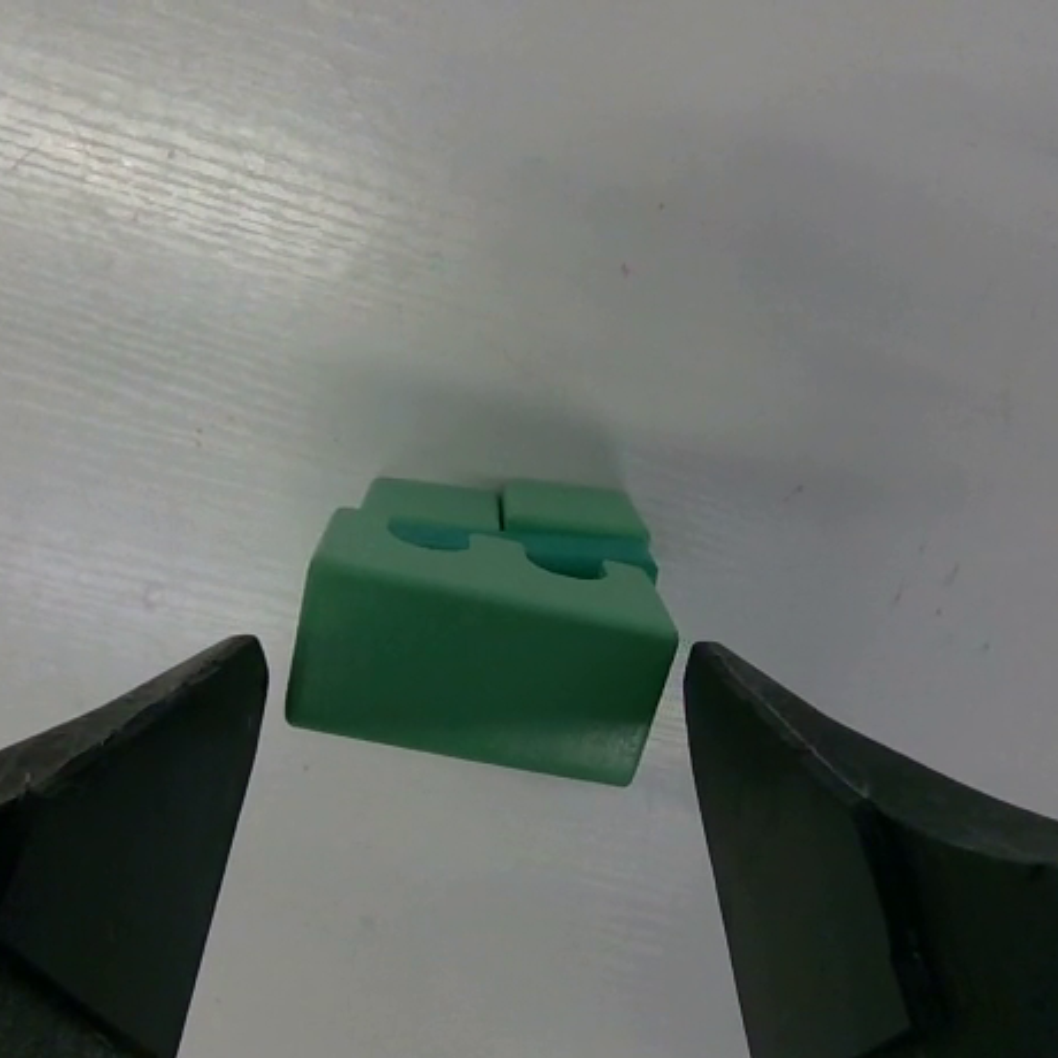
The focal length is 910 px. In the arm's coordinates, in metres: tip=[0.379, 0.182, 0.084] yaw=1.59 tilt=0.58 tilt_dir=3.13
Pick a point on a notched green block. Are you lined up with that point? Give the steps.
Notched green block: at (468, 654)
Where the gripper would land: (470, 661)
Gap right in the image: about 0.000 m
Gap up in the image: about 0.004 m
Image right, in the arm's axes = (cos(yaw), sin(yaw)) = (cos(1.59), sin(1.59)) = (-0.019, 1.000)
Image up, in the arm's axes = (-sin(yaw), cos(yaw)) = (-1.000, -0.019)
Move = gap right * image right + gap up * image up = 0.000 * (-0.019, 1.000) + 0.004 * (-1.000, -0.019) = (-0.004, 0.000) m
New position = tip + move = (0.379, 0.182) + (-0.004, 0.000) = (0.375, 0.182) m
Distance to move = sqrt((-0.004)^2 + 0.000^2) = 0.004 m
Lined up (within 0.02 m)? 0.004 < 0.02, so yes
